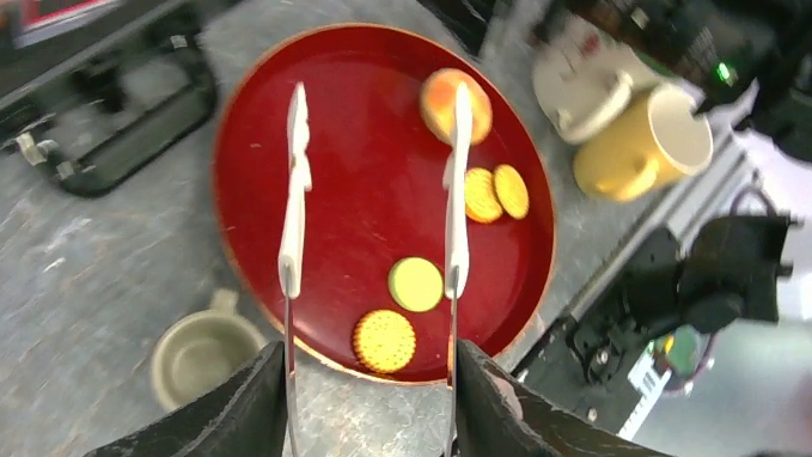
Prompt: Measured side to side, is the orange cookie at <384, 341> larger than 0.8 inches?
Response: Yes.

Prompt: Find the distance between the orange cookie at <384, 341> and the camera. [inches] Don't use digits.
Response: Sixteen inches.

